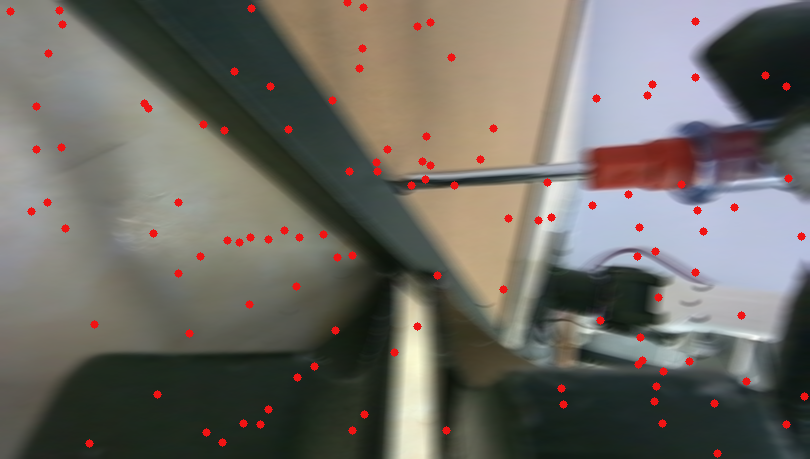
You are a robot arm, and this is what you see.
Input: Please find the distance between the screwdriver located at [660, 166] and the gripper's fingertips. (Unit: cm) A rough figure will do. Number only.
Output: 9
